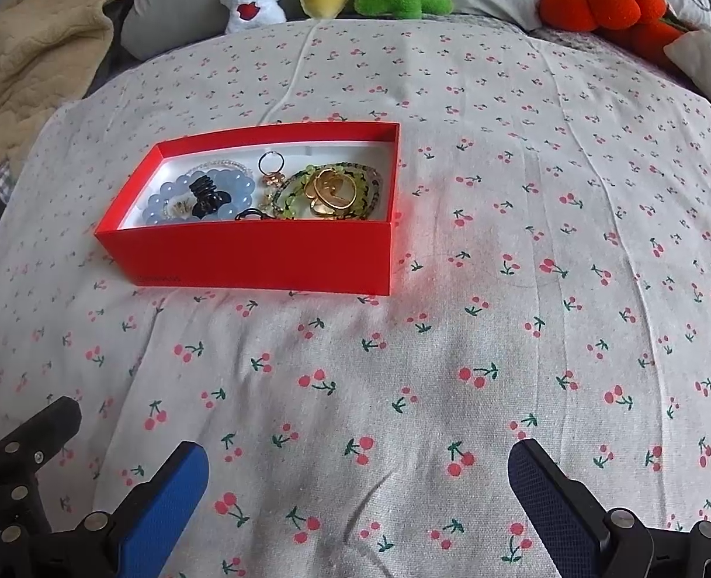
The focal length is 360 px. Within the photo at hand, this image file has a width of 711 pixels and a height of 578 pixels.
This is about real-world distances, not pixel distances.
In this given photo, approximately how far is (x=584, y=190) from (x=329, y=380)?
0.769 feet

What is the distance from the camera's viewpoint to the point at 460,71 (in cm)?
33.8

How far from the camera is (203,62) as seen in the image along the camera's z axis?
0.398 m

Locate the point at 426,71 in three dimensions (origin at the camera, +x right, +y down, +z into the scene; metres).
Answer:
(0.074, -0.239, 0.334)

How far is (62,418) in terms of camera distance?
4.29 inches

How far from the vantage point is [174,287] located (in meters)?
0.214

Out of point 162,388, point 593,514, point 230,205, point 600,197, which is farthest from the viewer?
point 600,197

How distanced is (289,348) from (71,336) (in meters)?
0.171

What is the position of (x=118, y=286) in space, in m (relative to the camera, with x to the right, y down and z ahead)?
(-0.169, -0.008, 0.218)

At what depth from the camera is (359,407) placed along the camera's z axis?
0.161 m

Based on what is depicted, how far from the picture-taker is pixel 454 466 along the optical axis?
13.8cm

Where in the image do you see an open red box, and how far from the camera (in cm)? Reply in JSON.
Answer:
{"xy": [264, 256], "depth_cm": 18.2}

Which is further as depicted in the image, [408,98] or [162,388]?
[408,98]

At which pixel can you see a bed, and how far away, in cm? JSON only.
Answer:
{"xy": [533, 310], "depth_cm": 17.8}

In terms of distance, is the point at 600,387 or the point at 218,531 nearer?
the point at 218,531

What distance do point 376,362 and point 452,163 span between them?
0.168 meters

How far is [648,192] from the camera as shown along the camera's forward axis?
0.236 m

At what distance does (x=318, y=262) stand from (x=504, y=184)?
15.5cm

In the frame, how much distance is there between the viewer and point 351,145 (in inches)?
8.51
